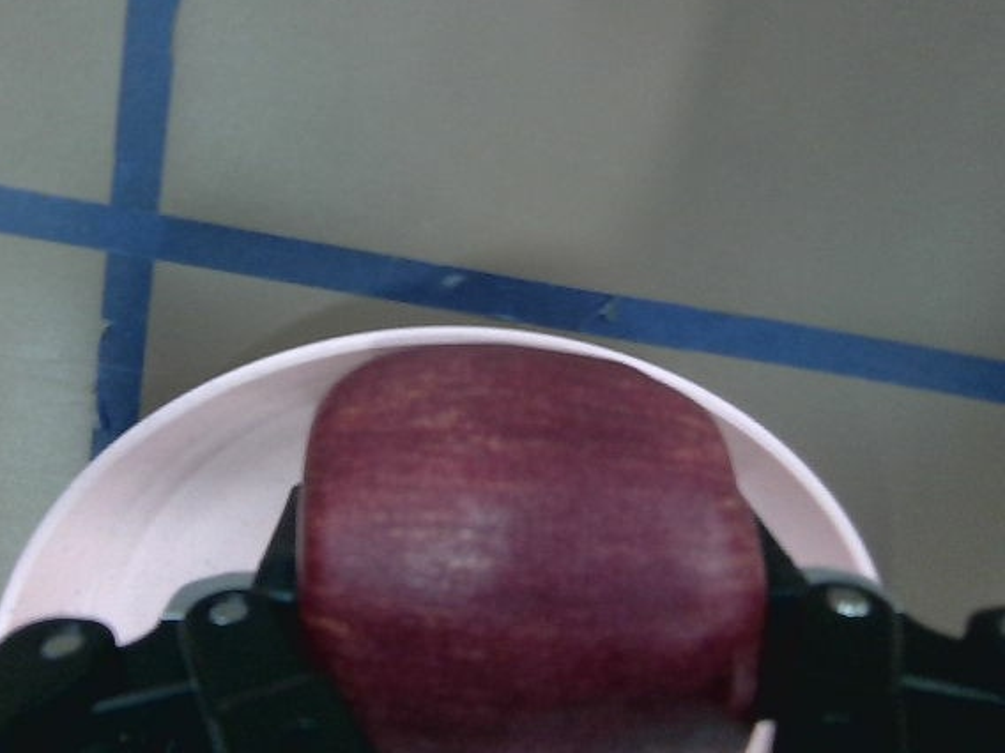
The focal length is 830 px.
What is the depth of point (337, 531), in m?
0.115
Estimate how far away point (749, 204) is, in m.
0.172
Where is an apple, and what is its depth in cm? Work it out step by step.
Pixel: (531, 571)
Edge pixels: (299, 548), (759, 548)
Size in pixels = 759 - 299 = 460 px
True size ≈ 6.6 cm
Depth = focal length * true size / size in pixels = 830 * 6.6 / 460 = 11.9 cm
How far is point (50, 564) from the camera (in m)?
0.166
